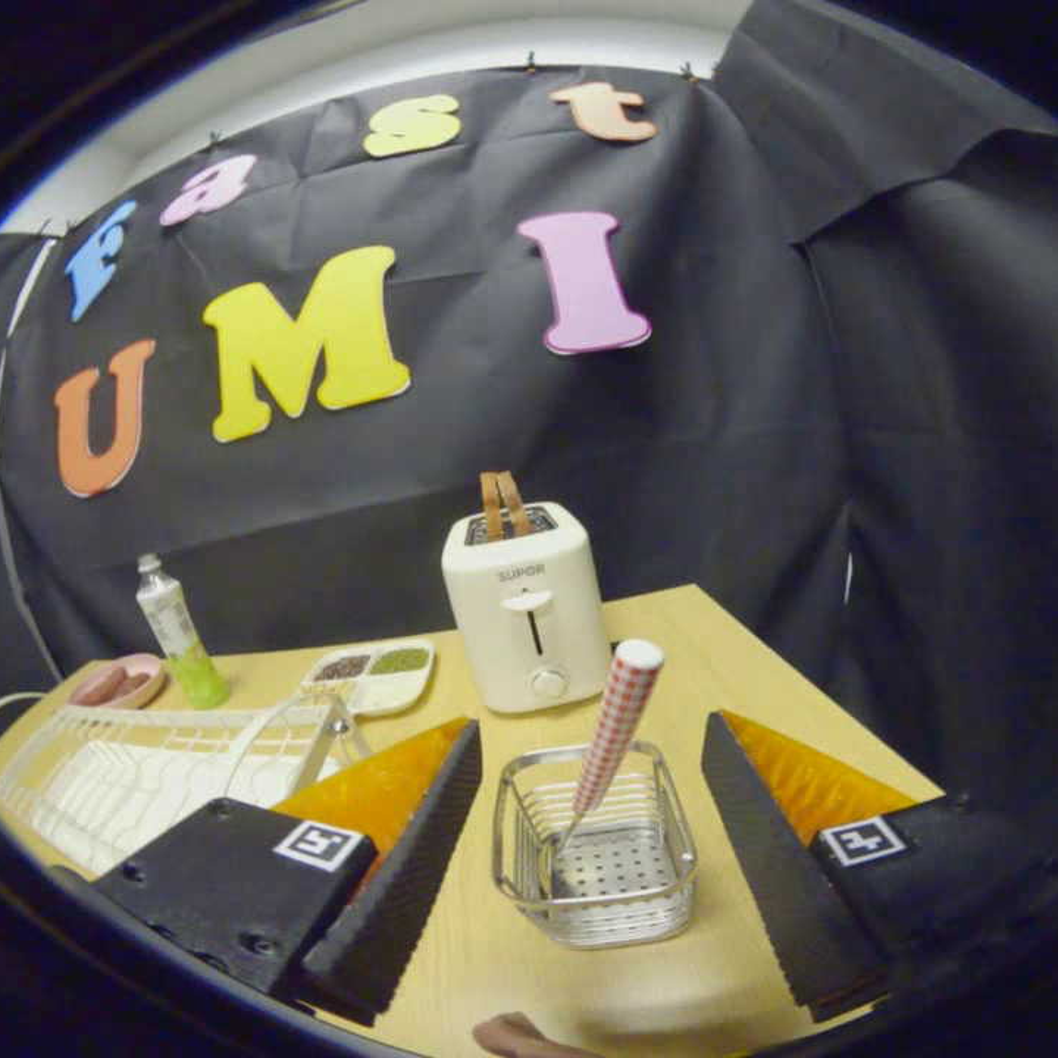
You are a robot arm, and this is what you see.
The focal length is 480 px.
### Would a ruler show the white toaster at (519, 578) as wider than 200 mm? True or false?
false

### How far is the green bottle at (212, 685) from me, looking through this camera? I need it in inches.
15.5 in

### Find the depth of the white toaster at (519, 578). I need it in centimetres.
34.4 cm

